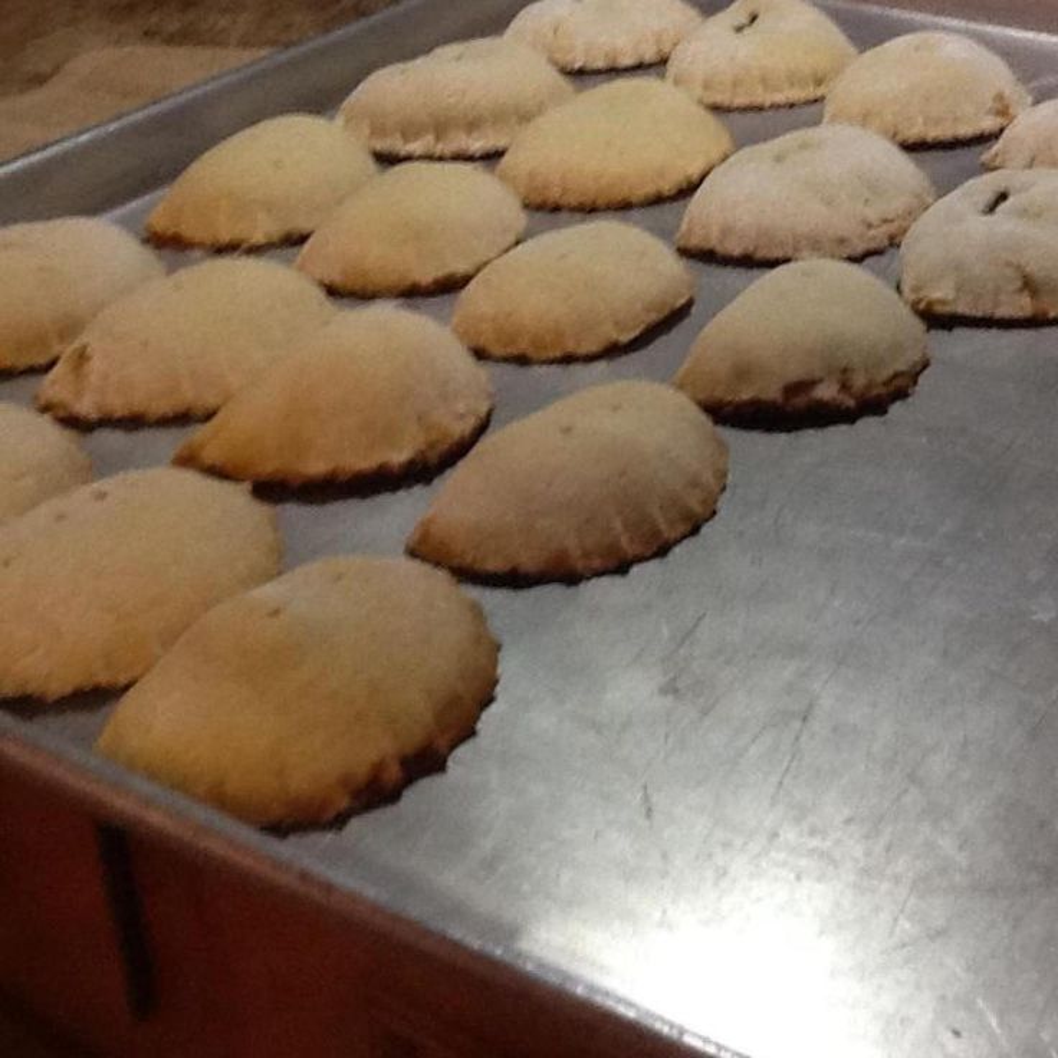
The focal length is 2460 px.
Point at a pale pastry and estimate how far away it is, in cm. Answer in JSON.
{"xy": [312, 692], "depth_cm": 59.2}
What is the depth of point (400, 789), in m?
0.59
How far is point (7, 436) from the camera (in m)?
0.70
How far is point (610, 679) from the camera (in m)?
0.62
